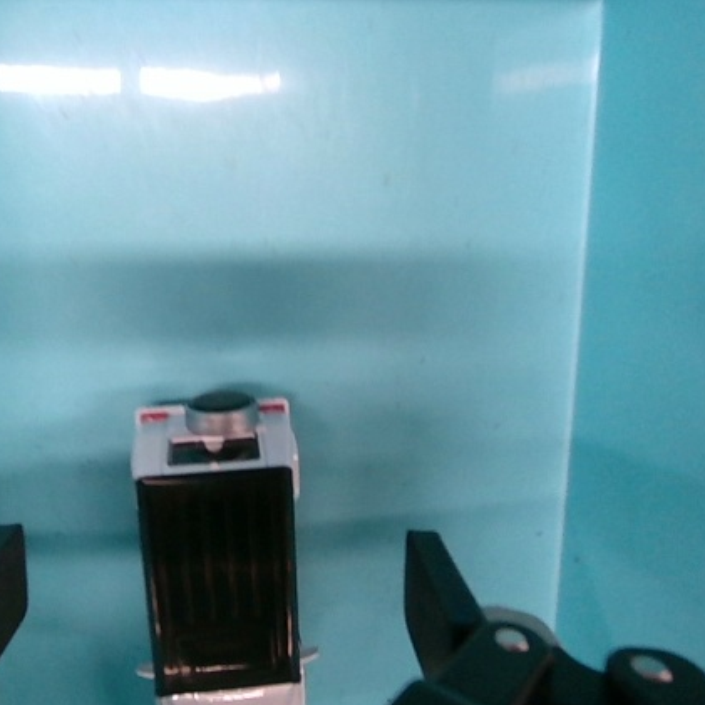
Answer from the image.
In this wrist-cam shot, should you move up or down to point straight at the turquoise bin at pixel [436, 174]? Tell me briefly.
Should be up.

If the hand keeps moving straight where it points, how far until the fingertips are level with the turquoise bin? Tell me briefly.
Approx. 7 cm.

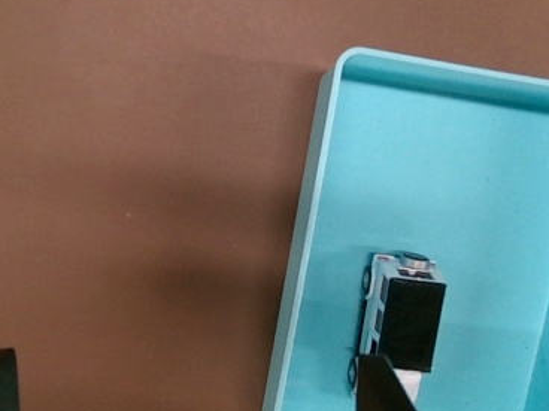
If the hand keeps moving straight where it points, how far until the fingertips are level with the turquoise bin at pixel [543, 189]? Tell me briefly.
Approx. 30 cm.

